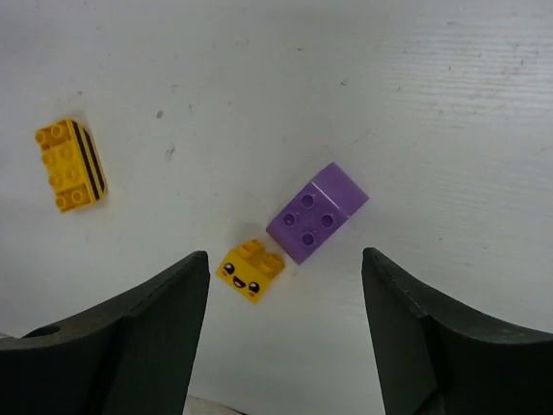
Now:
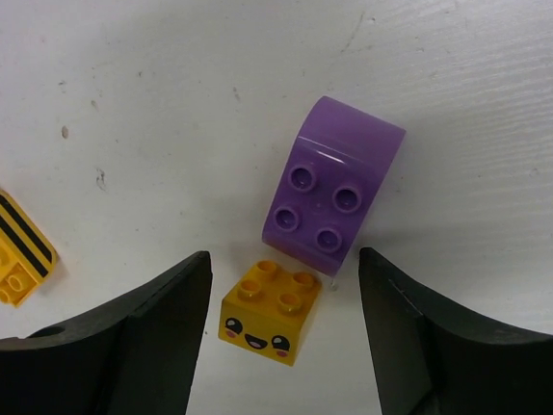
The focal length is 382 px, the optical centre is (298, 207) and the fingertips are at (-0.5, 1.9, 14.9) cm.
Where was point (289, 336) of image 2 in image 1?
[261, 285]
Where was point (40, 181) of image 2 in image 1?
[123, 136]
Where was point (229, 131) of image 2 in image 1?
[271, 158]
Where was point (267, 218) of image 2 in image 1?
[277, 215]
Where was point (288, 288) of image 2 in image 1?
[267, 260]
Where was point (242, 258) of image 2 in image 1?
[243, 234]
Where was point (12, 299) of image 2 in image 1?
[64, 206]
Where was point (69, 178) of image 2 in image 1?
[146, 143]
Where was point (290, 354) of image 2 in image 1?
[256, 296]
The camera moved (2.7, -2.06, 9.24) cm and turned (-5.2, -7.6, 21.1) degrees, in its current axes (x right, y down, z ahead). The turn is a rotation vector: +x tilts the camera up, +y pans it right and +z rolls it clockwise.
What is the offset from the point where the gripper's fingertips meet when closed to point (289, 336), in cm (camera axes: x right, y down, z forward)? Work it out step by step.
In image 1: (261, 285)
Lens distortion: small
With the camera's turn undone = (261, 285) rotated by (5.2, 7.6, -21.1) degrees = (335, 249)
Shift in y = 249 - 336 = -87 px
Pixels from centre = 249 - 207 = 42 px
Depth = (focal length * move down - pixels from centre * move ahead) / shift = (382 * (-2.06) - 42 * 9.24) / (-87) = (-786.92 - 388.08) / (-87) = -1175 / (-87) = 13.5 cm
Right of the camera = (x - centre x) * depth / focal length = (289 - 298) * 13.5 / 382 = -0.3 cm
Down from the camera = (y - centre y) * depth / focal length = (336 - 207) * 13.5 / 382 = 4.6 cm
Offset = (right, down, depth) - fingertips = (-0.3, 4.6, 13.5) - (-0.5, 1.9, 14.9) = (0.2, 2.7, -1.4) cm
If I closed now, would that point be between the fingertips? maybe
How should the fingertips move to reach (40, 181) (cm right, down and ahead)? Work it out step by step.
In image 1: (123, 136)
Lens distortion: small
With the camera's turn undone = (123, 136) rotated by (5.2, 7.6, -21.1) degrees = (159, 162)
Shift in x = 159 - 40 = 119 px
Pixels from centre = 159 - 298 = -139 px
Depth = (focal length * move right - pixels from centre * move ahead) / shift = (382 * 2.7 - (-139) * 9.24) / 119 = (1031.4 - (-1284.36)) / 119 = 2315.76 / 119 = 19.5 cm
Right of the camera ≈ -13.4 cm
Down from the camera ≈ -1.4 cm
Offset = (right, down, depth) - fingertips = (-13.4, -1.4, 19.5) - (-0.5, 1.9, 14.9) = (-12.9, -3.3, 4.6) cm
If I closed now, would that point be between the fingertips? no
